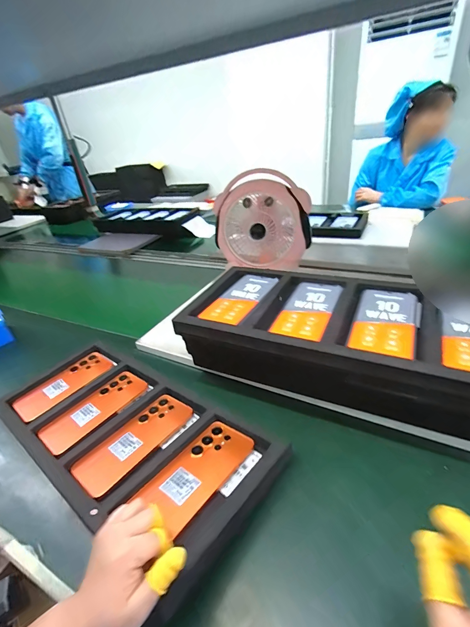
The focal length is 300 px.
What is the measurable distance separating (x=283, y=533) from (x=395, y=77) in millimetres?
2456

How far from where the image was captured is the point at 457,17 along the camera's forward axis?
1545 millimetres

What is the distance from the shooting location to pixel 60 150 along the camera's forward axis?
6.594ft

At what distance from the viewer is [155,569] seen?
0.26m

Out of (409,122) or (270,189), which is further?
(409,122)

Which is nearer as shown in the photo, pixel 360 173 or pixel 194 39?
pixel 194 39

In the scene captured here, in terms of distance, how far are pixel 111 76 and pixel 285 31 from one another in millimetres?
730

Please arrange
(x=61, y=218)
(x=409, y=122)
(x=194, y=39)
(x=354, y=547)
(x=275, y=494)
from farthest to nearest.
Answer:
(x=61, y=218) > (x=409, y=122) > (x=194, y=39) > (x=275, y=494) > (x=354, y=547)

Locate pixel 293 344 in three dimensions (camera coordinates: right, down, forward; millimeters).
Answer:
(77, 41, 405)

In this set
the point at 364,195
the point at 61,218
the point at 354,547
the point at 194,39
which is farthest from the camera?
the point at 61,218

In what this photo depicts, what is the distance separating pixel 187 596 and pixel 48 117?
2607 mm

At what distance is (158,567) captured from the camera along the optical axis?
0.846 ft

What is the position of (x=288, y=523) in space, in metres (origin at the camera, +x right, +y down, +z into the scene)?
(0.062, 0.240, 0.348)

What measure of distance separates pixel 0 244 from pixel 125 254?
37.63 inches

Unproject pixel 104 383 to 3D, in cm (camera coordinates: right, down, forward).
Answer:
(-24.4, 13.0, 56.7)

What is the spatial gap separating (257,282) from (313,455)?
309 millimetres

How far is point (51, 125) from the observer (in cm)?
209.1

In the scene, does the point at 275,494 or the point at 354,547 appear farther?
the point at 275,494

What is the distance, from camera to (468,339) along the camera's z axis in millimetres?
382

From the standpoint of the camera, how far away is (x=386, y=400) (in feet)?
1.35

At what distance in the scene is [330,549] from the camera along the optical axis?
321 mm

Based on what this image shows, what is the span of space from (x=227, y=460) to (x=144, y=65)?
150.1cm

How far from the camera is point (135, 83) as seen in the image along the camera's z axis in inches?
71.18
